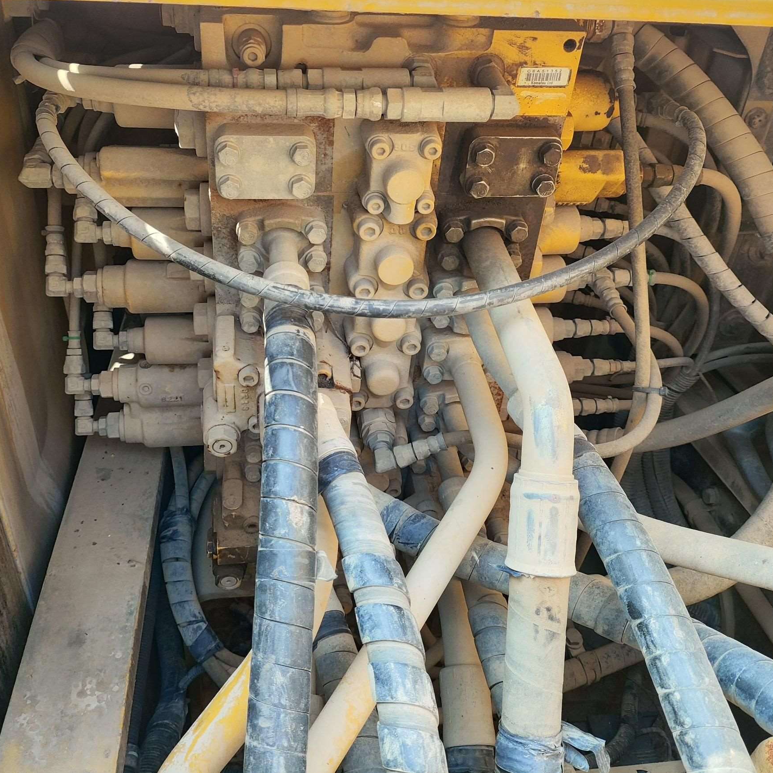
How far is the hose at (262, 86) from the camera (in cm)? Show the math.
Endpoints: (9, 54), (518, 102)
True span ≈ 37.1 cm
Span in the image = sqrt((518 - 9)^2 + (102 - 54)^2) = 511 px
Focal length ≈ 820 px
Distance = focal length * true span / span in the image = 820 * 37.1 / 511 = 59.5 cm
